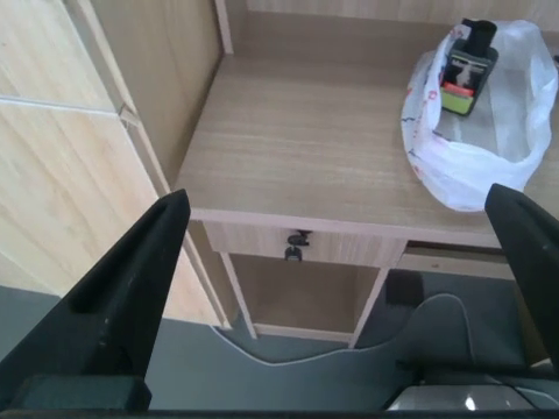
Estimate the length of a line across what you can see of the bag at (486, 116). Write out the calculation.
Real size ≈ 19.6 cm
Edge pixels: (402, 116), (549, 116)
Apparent size = 549 - 402 = 147 px
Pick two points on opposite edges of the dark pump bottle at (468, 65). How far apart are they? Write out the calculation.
Real size ≈ 6.1 cm
Edge pixels: (448, 56), (488, 74)
Apparent size = √((488 - 448)² + (74 - 56)²) = 44 px
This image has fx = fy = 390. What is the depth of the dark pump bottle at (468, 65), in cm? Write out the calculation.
Distance = focal length · real size / apparent size = 390 · 6.1 / 44 = 54.1 cm
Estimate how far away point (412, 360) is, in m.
1.097
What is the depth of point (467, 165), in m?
0.443
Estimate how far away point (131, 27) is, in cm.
41.6
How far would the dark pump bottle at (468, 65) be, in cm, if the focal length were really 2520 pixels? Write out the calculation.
Distance = focal length · real size / apparent size = 2520 · 6.1 / 44 = 349.4 cm
